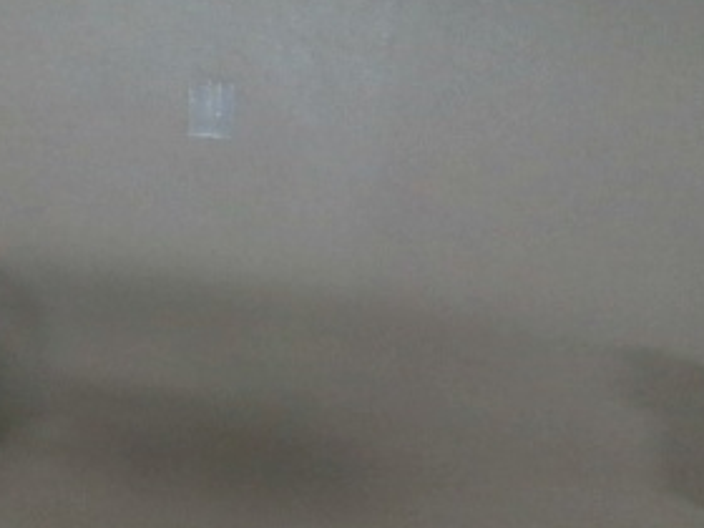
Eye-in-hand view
[request] Find the distance between pixel (212, 524) and the camera.
[reply] 21.9 inches.
[request] Give me the depth of pixel (66, 124).
[reply] 20.3 inches.
[request] Based on this photo, what's the distance between pixel (559, 3) and pixel (66, 124)?
[reply] 10.7 inches.
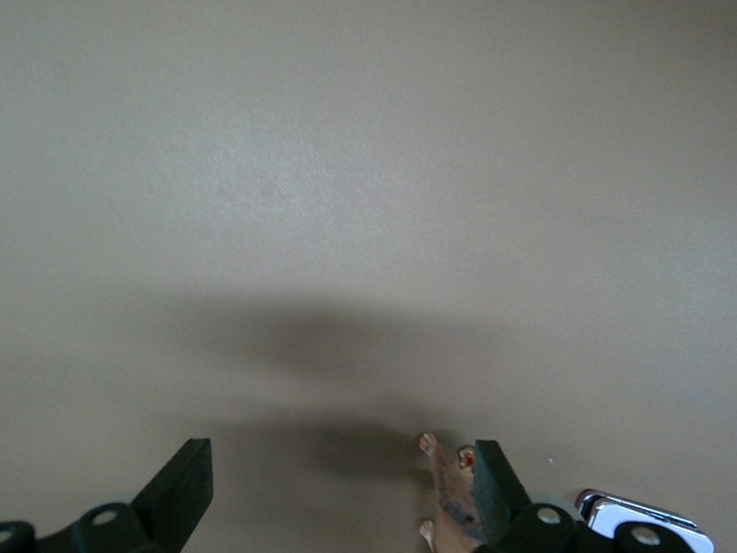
[request] Find the distance between pixel (141, 201) and the camera.
[reply] 8.8 inches.
[request] Give me the depth of pixel (644, 385).
[reply] 10.5 inches.
[request] Based on this photo, what's the distance between pixel (553, 470) and pixel (584, 389)?
[reply] 2.0 inches.
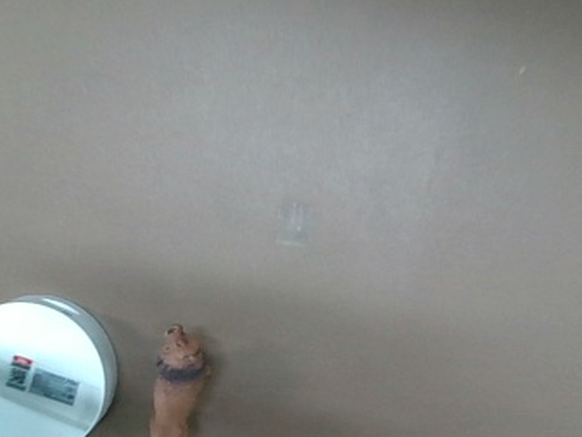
[request] Find the distance between pixel (505, 323) and the camera.
[reply] 19.7 inches.
[request] Give me the depth of pixel (368, 94).
[reply] 19.5 inches.
[request] Based on this photo, what's the distance between pixel (242, 304) and pixel (505, 323)?
[reply] 7.7 inches.
